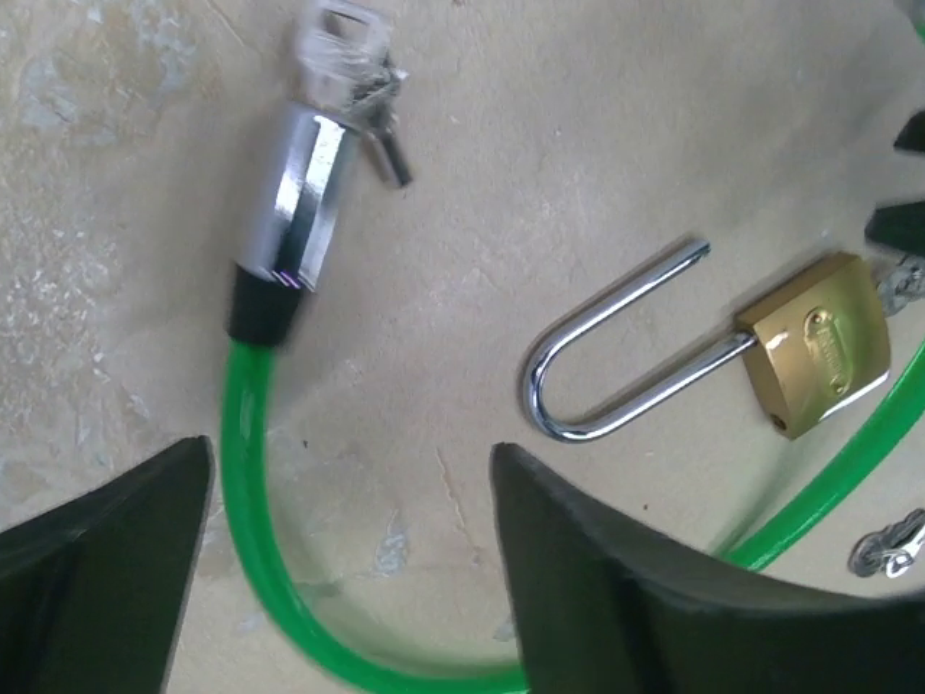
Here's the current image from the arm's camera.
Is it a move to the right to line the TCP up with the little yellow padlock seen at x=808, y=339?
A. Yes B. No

A

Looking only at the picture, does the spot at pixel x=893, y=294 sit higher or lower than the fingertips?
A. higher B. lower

A

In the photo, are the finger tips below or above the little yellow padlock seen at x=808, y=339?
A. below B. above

A

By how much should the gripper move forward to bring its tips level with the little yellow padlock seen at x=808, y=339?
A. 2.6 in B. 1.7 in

A

